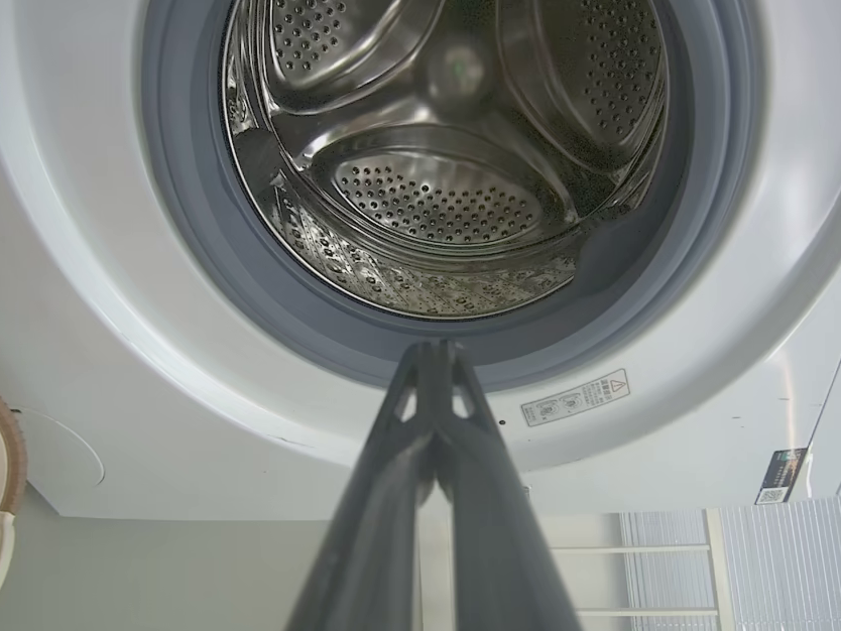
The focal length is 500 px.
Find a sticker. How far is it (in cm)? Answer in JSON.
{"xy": [605, 389], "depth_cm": 37.3}
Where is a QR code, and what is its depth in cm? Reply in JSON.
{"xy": [771, 495], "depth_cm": 40.1}
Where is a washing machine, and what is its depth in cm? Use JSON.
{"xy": [198, 185], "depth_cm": 31.2}
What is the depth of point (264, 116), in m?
0.64
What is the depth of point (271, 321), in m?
0.36
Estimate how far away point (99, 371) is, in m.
0.38
